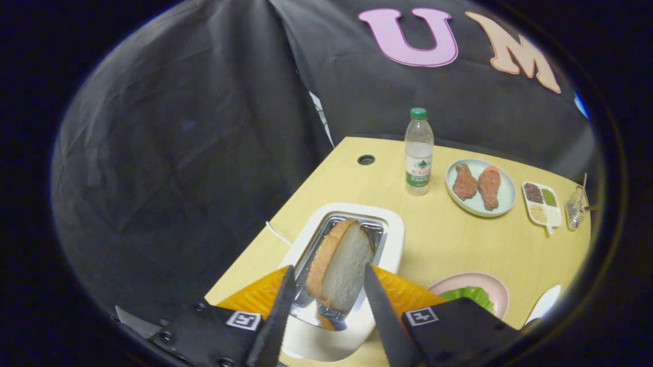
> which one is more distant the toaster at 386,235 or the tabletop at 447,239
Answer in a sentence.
For the toaster at 386,235 versus the tabletop at 447,239, the deeper object is the tabletop.
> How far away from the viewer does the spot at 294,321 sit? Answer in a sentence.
The camera sees the spot at 294,321 at a depth of 0.122 m.
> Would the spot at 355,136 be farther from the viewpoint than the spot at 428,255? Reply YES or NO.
YES
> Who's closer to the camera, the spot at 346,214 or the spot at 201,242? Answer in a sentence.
Between the spot at 346,214 and the spot at 201,242, the lens is nearest to the spot at 346,214.
